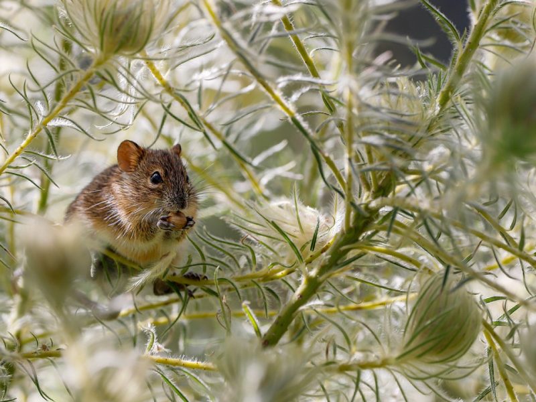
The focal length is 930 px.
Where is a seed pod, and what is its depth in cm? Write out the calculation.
Position in the image: (440, 323)
Endpoints: (419, 362), (459, 288)
Size in pixels = √((459 − 419)² + (362 − 288)²) = 84 px
True size ≈ 3.0 cm
Distance = focal length × true size ÷ size in pixels = 930 × 3.0 ÷ 84 = 33.2 cm
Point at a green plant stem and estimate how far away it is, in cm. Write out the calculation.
Position in the image: (153, 358)
Endpoints: (10, 356), (215, 366)
Size in pixels = √((215 − 10)² + (366 − 356)²) = 205 px
True size ≈ 8.2 cm
Distance = focal length × true size ÷ size in pixels = 930 × 8.2 ÷ 205 = 37.2 cm
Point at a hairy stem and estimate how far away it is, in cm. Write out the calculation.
Position in the image: (203, 124)
Endpoints: (141, 53), (266, 197)
Size in pixels = √((266 − 141)² + (197 − 53)²) = 191 px
True size ≈ 7.8 cm
Distance = focal length × true size ÷ size in pixels = 930 × 7.8 ÷ 191 = 38.0 cm
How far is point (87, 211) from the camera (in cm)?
52.7
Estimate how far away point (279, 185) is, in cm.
57.0
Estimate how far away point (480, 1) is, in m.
0.379
